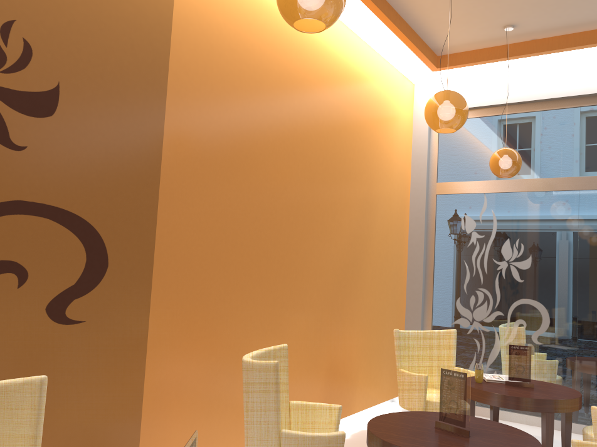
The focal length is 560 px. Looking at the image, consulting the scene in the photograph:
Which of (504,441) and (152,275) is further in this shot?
(152,275)

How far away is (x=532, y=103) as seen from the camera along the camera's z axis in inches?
244

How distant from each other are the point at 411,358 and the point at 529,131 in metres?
2.93

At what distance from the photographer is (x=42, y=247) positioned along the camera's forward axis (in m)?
2.73

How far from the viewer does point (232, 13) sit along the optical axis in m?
3.95

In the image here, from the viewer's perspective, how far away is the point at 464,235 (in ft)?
21.1

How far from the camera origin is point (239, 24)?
158 inches

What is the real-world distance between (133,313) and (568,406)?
306 centimetres

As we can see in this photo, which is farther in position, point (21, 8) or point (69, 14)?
point (69, 14)

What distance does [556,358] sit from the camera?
5785 mm

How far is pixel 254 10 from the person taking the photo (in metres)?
4.17

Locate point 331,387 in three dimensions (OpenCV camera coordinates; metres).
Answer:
(0.30, 1.52, 5.13)

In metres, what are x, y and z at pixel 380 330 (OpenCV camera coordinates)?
(0.90, 1.17, 6.05)

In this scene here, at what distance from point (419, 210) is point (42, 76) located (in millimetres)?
4819

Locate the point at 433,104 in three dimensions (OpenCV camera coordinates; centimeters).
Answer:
(91, -81, 377)

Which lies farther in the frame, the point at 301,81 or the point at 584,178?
the point at 584,178

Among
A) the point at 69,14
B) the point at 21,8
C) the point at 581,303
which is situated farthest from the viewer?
the point at 581,303

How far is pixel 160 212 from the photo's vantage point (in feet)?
11.1

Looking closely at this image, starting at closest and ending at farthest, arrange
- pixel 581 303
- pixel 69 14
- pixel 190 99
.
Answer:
1. pixel 69 14
2. pixel 190 99
3. pixel 581 303

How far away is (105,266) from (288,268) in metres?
1.80

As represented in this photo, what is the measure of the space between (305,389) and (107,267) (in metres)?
2.36

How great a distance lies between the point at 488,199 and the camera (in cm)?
634

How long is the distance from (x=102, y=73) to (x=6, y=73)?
21.4 inches
